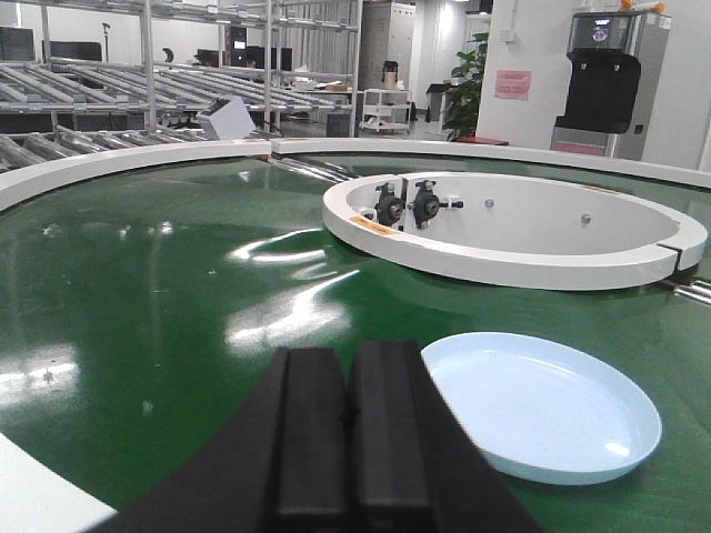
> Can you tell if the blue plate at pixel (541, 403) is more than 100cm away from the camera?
no
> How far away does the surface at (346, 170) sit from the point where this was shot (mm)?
The surface at (346, 170) sits about 1374mm away.
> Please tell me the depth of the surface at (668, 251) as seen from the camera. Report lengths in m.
About 0.734m from the camera.
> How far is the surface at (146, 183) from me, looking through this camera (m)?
Approximately 1.094m.
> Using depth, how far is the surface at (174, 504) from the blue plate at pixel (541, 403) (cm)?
Around 42.1cm, point to point.
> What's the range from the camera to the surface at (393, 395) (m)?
I'd say 0.094m.
